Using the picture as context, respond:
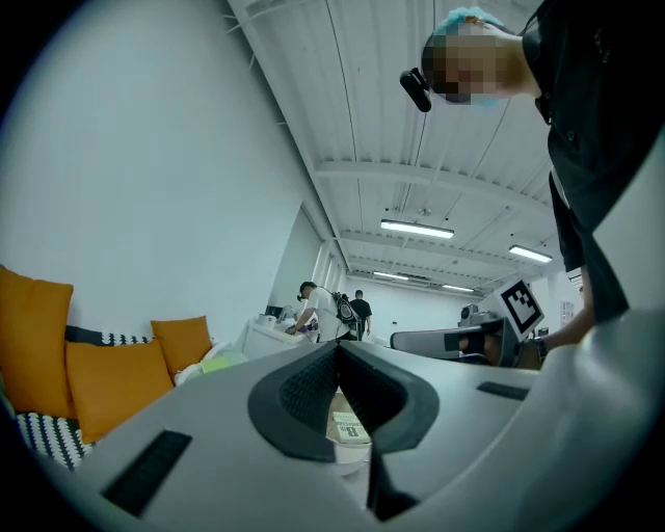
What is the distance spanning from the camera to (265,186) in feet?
4.474

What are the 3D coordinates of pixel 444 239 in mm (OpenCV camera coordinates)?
(2264, -517, 2855)

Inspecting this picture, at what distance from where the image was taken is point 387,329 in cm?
449.5

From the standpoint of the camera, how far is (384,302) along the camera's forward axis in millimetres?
4731

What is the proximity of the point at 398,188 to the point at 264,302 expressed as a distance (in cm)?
230.6

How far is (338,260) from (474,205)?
3369mm

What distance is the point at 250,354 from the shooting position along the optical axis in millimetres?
1325

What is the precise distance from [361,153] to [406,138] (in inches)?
21.92

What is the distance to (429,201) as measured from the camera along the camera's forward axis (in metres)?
2.044

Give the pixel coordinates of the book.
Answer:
(348, 426)

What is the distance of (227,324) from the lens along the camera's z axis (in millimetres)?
1156

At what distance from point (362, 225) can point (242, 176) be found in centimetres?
255.5

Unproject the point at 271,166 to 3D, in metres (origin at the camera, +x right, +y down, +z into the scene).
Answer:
(-0.636, -0.984, 1.368)

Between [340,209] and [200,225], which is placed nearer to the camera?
[200,225]

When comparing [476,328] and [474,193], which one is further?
[474,193]

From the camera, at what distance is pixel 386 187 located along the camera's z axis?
207.0 centimetres

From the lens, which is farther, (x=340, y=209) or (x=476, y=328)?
(x=340, y=209)

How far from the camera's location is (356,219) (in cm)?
309.1
